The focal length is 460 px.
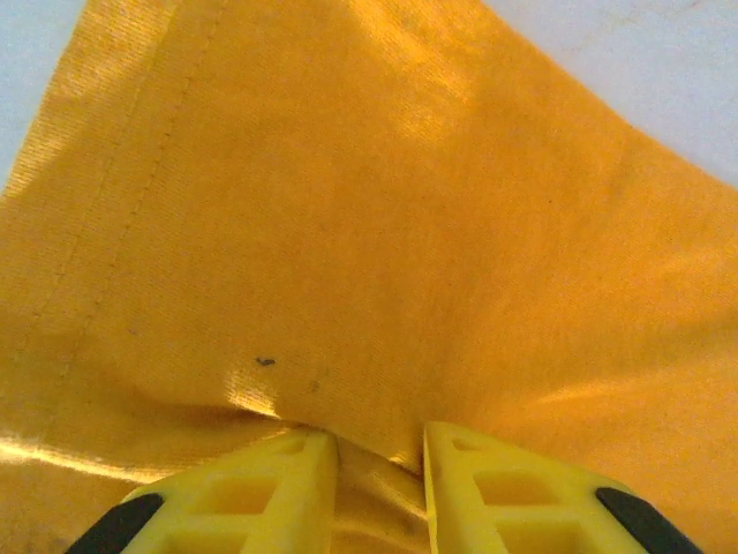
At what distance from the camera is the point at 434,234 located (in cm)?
8.9

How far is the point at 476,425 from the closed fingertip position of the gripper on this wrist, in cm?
2.2

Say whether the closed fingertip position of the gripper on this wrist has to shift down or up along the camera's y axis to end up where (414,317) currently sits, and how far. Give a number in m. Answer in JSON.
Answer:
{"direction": "up", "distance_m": 0.027}

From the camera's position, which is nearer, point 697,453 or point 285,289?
point 285,289

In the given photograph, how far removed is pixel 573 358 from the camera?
0.098 metres

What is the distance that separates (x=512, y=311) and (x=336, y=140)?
0.050m

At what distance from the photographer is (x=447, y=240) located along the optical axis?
0.295 ft

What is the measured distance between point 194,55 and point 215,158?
1.8 centimetres

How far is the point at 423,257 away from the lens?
0.292 ft

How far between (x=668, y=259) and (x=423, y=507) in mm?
77

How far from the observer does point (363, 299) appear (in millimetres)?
86

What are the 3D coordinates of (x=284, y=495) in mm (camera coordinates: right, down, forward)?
(-12, 31, 64)

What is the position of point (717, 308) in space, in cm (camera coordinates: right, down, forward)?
(8.3, 0.8, 10.7)

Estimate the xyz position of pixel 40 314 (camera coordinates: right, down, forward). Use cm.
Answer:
(-5.5, 0.6, 7.5)

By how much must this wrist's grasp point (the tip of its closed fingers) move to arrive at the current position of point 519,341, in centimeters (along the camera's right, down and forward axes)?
(3.0, -2.1, 0.2)

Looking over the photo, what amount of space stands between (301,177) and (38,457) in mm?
67

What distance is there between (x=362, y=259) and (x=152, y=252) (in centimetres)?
3.7

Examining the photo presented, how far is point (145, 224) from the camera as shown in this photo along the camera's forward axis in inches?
3.05

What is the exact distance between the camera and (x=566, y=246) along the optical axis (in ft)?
0.313

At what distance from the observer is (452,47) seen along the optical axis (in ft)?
0.284

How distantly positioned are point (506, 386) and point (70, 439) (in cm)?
8.3

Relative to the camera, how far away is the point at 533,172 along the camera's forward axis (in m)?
0.092

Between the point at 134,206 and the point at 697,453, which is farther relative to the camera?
the point at 697,453

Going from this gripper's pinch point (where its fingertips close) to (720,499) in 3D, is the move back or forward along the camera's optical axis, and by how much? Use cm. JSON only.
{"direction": "forward", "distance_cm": 2.1}
